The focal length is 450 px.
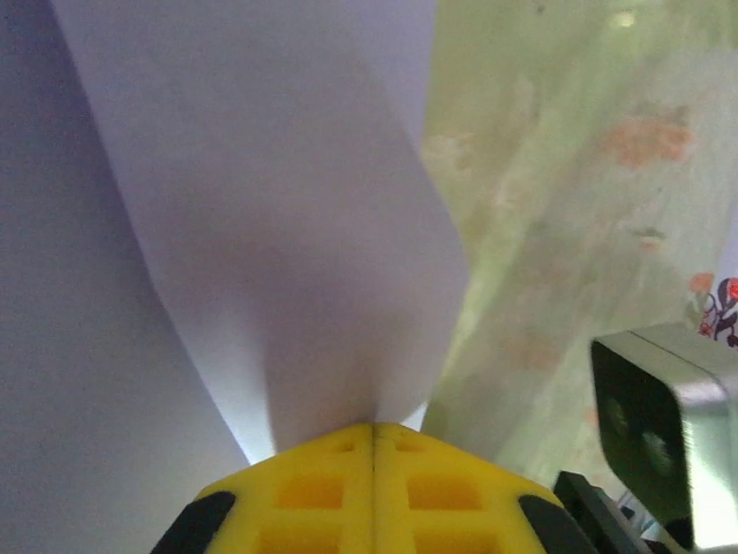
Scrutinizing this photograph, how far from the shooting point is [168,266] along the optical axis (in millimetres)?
65

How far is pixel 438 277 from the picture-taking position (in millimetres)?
96

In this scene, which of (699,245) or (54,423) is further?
(699,245)

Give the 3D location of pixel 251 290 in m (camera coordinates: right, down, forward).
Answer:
(-0.018, 0.002, 0.068)

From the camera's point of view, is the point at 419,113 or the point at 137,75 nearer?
the point at 137,75

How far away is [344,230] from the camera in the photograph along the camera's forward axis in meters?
0.075

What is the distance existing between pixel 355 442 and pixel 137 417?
1.44 inches

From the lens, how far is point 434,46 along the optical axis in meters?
0.100

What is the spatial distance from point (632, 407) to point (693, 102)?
0.794 feet

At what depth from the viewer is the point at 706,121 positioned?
0.304 m

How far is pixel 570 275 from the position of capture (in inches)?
7.50

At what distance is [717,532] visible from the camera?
0.096 m

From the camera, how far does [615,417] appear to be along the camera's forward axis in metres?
0.124

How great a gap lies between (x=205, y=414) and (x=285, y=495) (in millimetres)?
22

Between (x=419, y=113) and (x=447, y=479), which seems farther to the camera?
(x=419, y=113)

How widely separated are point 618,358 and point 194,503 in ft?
0.341

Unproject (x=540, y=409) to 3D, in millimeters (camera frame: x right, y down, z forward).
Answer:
(78, 60, 205)
